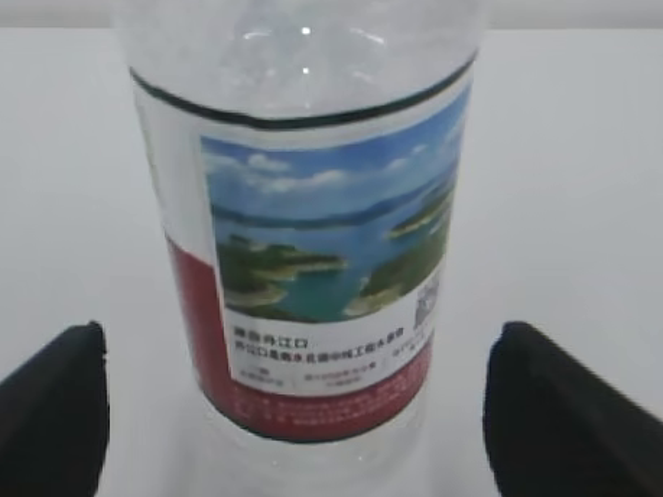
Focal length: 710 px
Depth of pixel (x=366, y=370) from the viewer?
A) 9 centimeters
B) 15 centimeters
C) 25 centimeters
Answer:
B
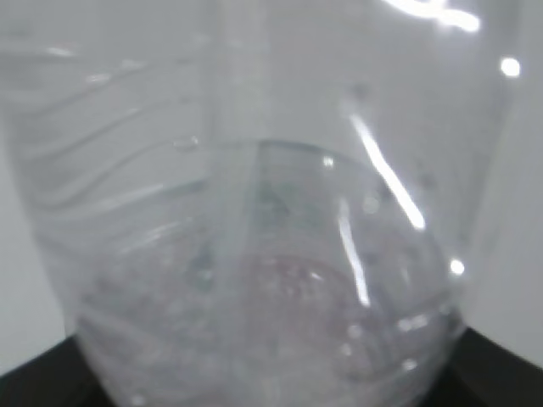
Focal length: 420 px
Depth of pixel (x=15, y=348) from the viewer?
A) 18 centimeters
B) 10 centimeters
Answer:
A
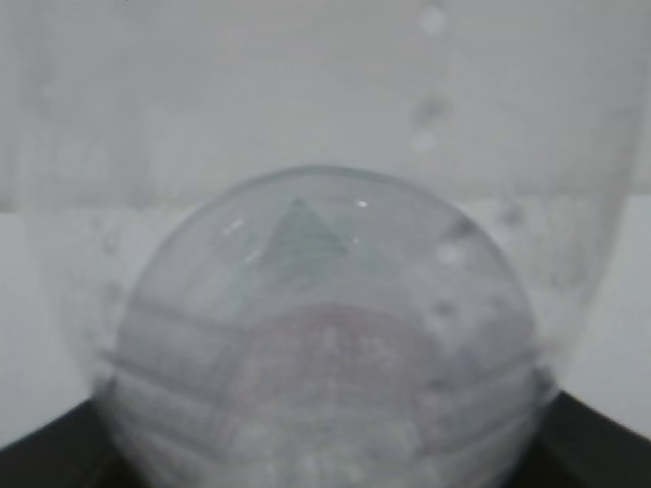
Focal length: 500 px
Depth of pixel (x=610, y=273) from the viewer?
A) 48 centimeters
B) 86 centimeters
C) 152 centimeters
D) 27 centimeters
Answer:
D
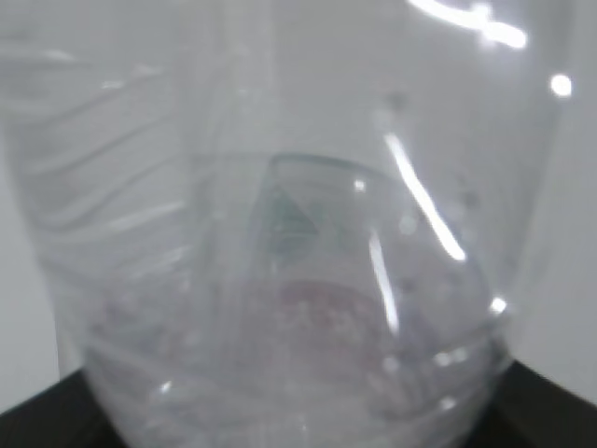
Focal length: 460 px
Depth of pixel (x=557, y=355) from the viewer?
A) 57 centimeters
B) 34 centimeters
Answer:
B
